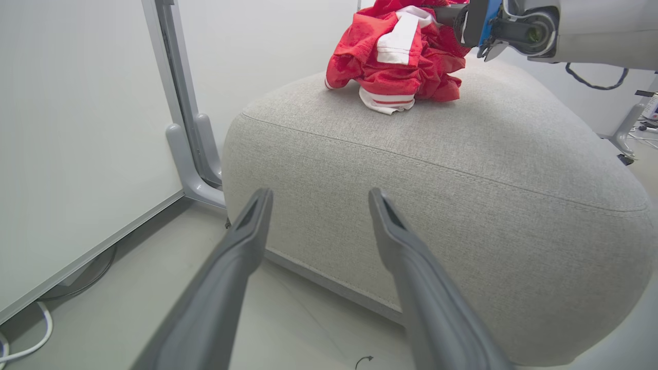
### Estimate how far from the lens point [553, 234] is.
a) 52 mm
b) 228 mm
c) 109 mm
b)

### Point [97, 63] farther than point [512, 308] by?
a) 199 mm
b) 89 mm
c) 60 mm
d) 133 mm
d)

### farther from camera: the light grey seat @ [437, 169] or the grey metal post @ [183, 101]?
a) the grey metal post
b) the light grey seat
a)

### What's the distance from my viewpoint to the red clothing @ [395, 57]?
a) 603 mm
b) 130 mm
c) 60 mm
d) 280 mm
d)

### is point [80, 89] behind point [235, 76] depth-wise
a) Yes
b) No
b)

